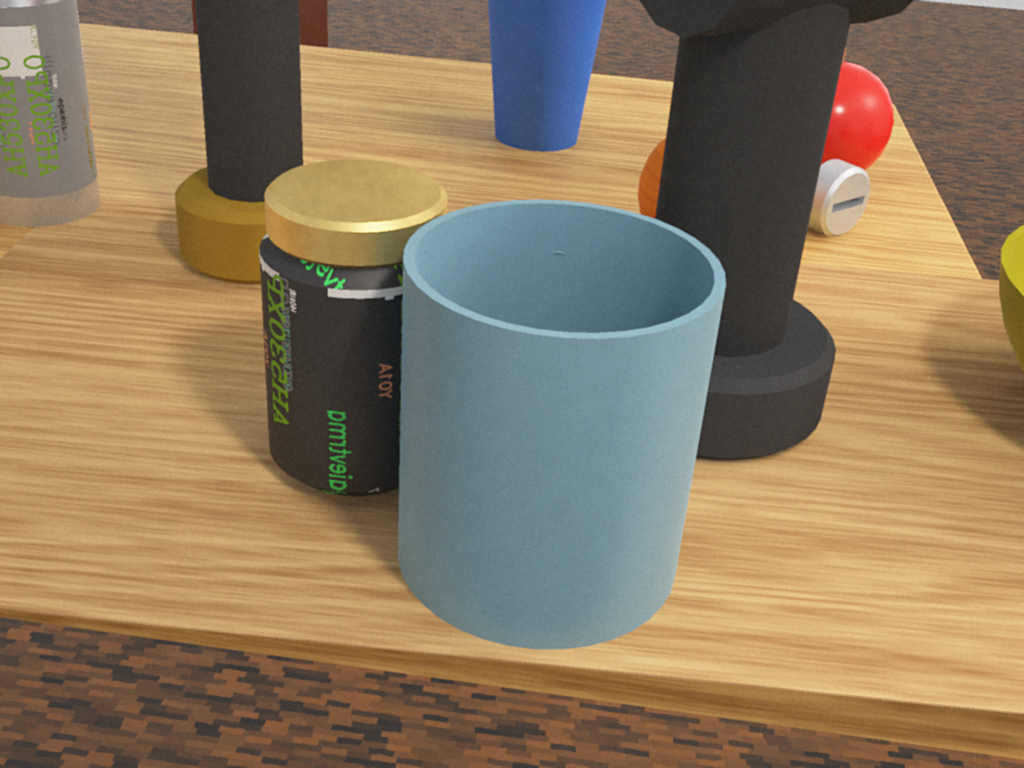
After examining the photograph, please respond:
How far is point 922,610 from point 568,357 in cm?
15.8

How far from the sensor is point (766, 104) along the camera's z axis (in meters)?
0.383

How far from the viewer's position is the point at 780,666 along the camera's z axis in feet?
1.130

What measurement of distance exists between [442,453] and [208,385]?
167mm

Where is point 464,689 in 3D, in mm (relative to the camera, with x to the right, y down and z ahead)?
(-54, 345, 1335)

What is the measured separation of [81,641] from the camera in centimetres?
136.1

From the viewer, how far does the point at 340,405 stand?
376 mm

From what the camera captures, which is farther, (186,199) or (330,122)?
(330,122)

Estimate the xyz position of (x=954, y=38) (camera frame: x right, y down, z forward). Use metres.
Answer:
(1.546, -1.207, 4.131)

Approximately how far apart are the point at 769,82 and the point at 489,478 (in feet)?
0.534

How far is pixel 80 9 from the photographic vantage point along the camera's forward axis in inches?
146.72

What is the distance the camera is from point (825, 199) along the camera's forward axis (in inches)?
23.77

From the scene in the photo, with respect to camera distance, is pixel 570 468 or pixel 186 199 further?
pixel 186 199

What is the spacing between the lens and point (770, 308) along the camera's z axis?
42.5cm

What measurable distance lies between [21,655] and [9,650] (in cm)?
1.7

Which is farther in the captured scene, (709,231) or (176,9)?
(176,9)

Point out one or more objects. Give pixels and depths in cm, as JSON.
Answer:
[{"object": "mug", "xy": [549, 418], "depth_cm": 30.3}]

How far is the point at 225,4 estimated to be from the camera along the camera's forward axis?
482 mm
